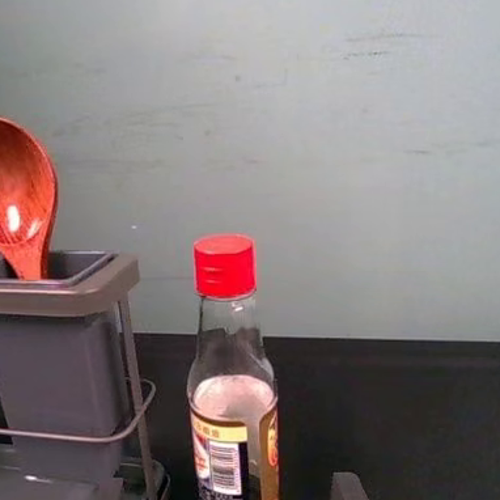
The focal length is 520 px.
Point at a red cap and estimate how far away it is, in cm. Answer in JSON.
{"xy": [224, 258], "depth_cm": 23.0}
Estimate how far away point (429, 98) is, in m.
0.670
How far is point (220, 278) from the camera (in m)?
0.234
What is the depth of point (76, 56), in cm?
74.6
